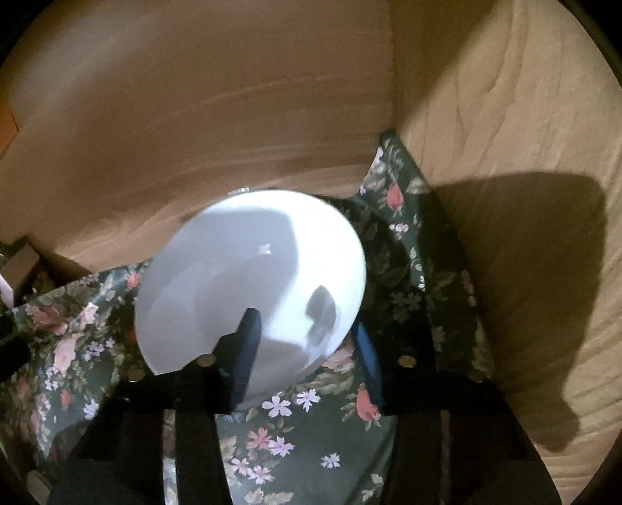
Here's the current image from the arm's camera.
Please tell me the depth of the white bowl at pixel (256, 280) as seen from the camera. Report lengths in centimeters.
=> It's about 16.9 cm away.
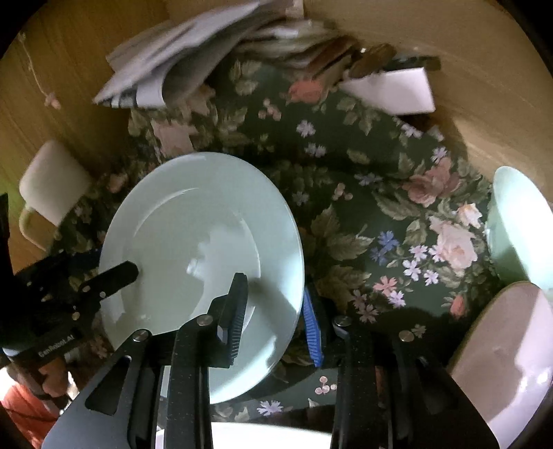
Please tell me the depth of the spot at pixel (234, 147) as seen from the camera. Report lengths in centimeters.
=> It's about 15.5 cm away.
